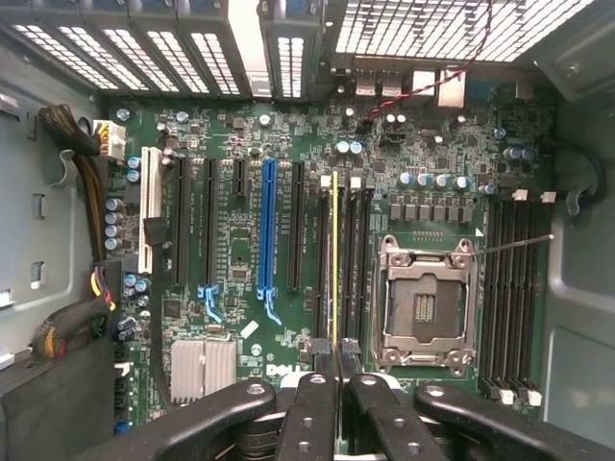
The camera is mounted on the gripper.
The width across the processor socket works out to 77 mm.
